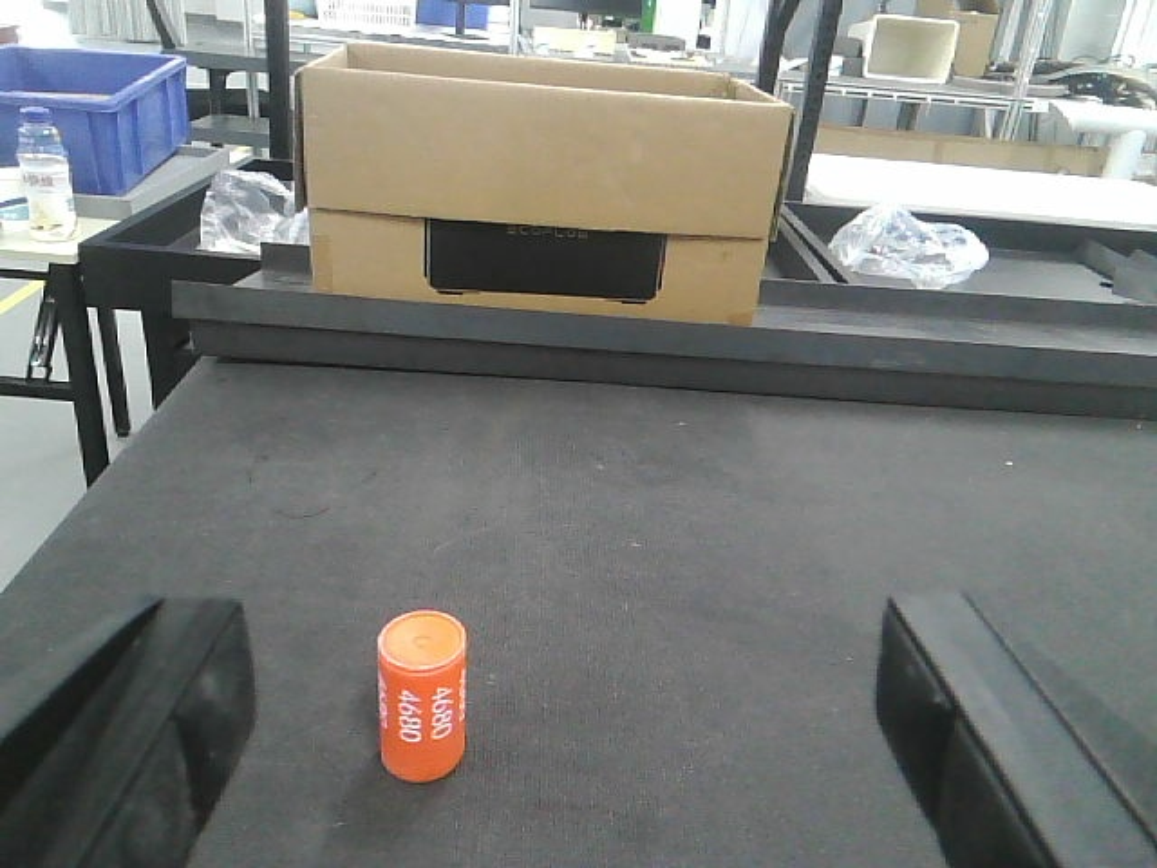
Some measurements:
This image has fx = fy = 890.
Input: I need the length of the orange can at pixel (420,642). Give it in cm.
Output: roughly 9.0 centimetres
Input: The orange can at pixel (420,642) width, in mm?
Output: roughly 45 millimetres
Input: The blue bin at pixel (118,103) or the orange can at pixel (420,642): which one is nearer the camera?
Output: the orange can
